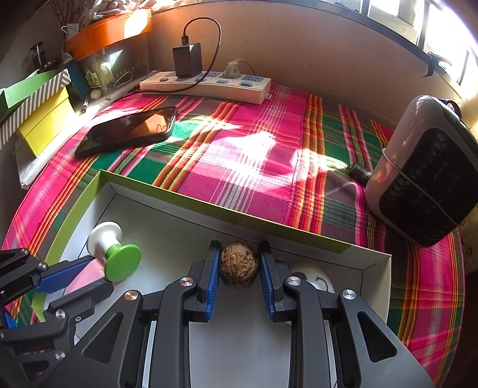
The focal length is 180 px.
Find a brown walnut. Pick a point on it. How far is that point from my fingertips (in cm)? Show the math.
Where the fingertips would meet: at (238, 250), depth ≈ 12.9 cm
Brown walnut: at (239, 264), depth ≈ 9.8 cm
Ahead = object depth - fingertip depth = 9.8 - 12.9 = -3.1 cm
Right of the fingertips ≈ 0.0 cm
Down from the fingertips ≈ -0.1 cm
Total distance = sqrt(ahead^2 + right^2 + down^2) = sqrt((-3.1)^2 + 0.0^2 + (-0.1)^2) = 3.1 cm
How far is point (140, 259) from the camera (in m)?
0.121
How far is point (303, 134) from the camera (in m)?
0.217
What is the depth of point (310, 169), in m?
0.179
